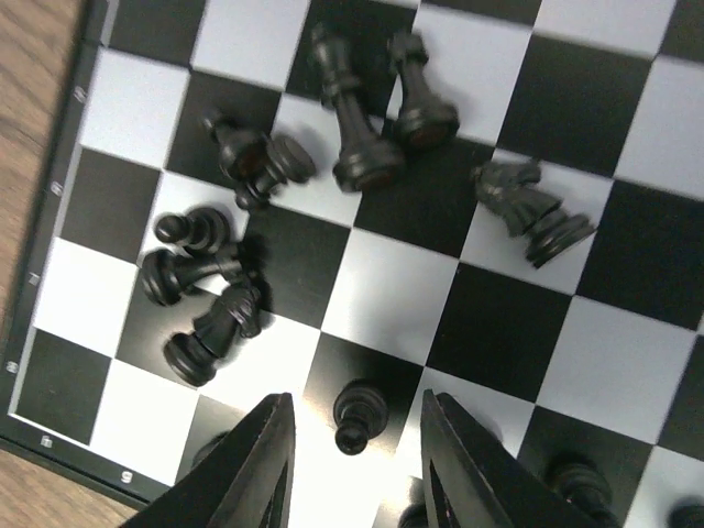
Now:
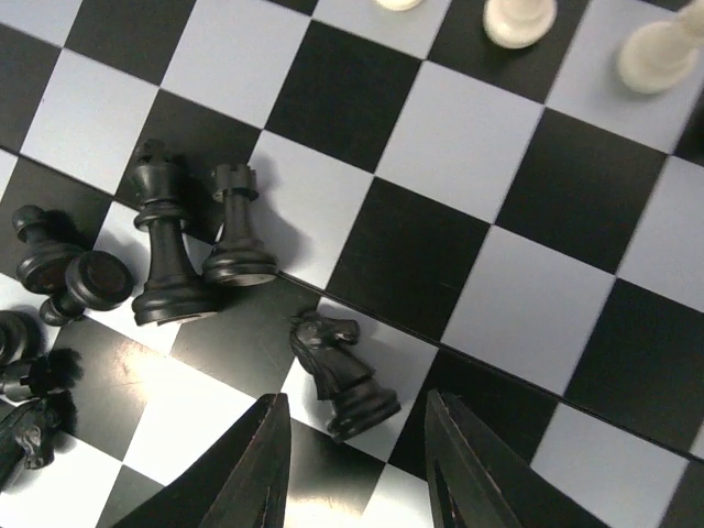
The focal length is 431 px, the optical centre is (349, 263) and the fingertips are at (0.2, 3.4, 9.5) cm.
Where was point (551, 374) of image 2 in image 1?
out of view
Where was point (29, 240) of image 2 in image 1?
[218, 135]
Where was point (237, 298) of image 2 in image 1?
[412, 164]
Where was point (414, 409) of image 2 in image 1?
[595, 240]
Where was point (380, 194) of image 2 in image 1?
[538, 49]
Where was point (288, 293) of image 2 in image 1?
[463, 152]
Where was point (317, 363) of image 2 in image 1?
[509, 201]
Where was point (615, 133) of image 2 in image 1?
out of view
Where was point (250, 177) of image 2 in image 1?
[421, 43]
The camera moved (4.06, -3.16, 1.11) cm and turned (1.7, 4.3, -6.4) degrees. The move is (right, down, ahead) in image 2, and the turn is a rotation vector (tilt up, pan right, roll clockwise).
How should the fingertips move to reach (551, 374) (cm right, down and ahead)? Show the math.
Same point in image 1: out of view, so can't triangulate
Depth ≈ 10.3 cm
Right of the camera = (x - centre x) * depth / focal length = (551 - 349) * 10.3 / 431 = 4.8 cm
Down from the camera = (y - centre y) * depth / focal length = (374 - 263) * 10.3 / 431 = 2.7 cm
From the fingertips = (right, down, depth) - fingertips = (4.8, 2.7, 10.3) - (0.2, 3.4, 9.5) = (4.6, -0.7, 0.8) cm
Between the fingers? maybe
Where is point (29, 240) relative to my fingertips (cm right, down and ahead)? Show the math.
Same point in image 1: (218, 135)
Lens distortion: small
Corrected for the turn = (218, 135) rotated by (-1.7, -4.3, 6.4) degrees = (198, 130)
Parallax in x = 198 - 29 = 169 px
Pixels from centre = 198 - 349 = -151 px
Depth = (focal length * move right - pixels from centre * move ahead) / parallax = (431 * 4.06 - (-151) * 1.11) / 169 = (1749.86 - (-167.61)) / 169 = 1917.47 / 169 = 11.3 cm
Right of the camera = (x - centre x) * depth / focal length = (29 - 349) * 11.3 / 431 = -8.4 cm
Down from the camera = (y - centre y) * depth / focal length = (240 - 263) * 11.3 / 431 = -0.6 cm
From the fingertips = (right, down, depth) - fingertips = (-8.4, -0.6, 11.3) - (0.2, 3.4, 9.5) = (-8.6, -4.0, 1.8) cm
Between the fingers? no
